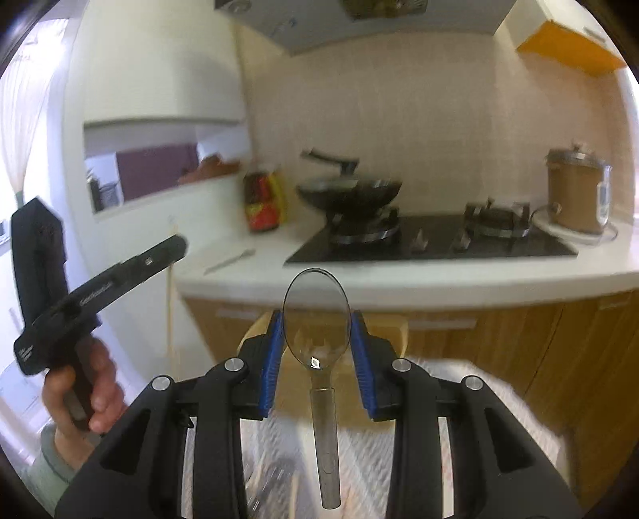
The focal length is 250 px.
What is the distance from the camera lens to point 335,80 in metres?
0.79

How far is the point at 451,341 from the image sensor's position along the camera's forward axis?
0.42 metres

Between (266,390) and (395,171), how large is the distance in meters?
0.94

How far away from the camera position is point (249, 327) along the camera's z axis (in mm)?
604

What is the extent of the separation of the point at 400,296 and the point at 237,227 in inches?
28.42

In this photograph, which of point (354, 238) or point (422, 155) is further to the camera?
point (422, 155)

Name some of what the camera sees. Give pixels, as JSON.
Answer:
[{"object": "clear plastic spoon", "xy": [317, 319]}]

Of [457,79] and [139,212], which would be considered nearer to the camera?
[139,212]

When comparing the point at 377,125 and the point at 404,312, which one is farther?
the point at 377,125

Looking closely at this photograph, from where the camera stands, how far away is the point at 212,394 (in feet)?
0.20

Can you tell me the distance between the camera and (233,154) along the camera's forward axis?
40.22 inches

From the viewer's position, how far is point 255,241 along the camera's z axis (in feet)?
2.83

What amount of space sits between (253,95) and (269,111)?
0.13m

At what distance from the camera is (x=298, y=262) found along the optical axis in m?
0.57

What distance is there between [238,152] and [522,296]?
1.15 m

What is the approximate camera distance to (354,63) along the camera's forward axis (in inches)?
28.84

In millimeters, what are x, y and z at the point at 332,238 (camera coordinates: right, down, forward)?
(39, -58, 684)

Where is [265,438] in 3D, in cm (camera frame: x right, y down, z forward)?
(-7.4, 25.4, 27.7)
